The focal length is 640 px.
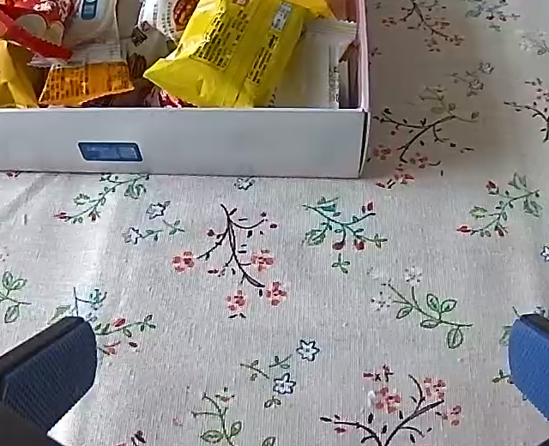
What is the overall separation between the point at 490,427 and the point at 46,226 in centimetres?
23.0

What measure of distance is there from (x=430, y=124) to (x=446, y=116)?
0.01 metres

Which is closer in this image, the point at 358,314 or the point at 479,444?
the point at 479,444

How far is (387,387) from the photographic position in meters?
0.26

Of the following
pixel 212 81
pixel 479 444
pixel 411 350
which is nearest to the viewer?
pixel 479 444

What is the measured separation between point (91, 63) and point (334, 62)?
0.420 ft

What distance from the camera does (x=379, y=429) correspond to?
0.800 ft

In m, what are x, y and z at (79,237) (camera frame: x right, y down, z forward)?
(-0.096, 0.008, 0.306)

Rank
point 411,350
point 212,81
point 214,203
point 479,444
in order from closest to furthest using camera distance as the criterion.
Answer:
point 479,444 → point 411,350 → point 212,81 → point 214,203

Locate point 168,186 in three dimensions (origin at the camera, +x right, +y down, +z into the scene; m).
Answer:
(-0.053, -0.018, 0.318)

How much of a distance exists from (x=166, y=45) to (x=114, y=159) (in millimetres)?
70

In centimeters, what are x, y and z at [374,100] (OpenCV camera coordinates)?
(5.7, -6.9, 35.6)

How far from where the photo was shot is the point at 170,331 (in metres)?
0.27

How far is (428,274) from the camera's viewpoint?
0.29m

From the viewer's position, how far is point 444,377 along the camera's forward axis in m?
0.26

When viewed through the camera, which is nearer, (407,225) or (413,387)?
(413,387)

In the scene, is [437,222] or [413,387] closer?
[413,387]

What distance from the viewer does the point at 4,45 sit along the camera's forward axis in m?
0.32

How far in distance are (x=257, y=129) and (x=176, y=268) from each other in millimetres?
74

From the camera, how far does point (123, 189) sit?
0.32 metres

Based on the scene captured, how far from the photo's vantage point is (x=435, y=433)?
0.792 feet

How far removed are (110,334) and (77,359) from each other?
159mm

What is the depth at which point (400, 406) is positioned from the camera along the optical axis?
9.80 inches
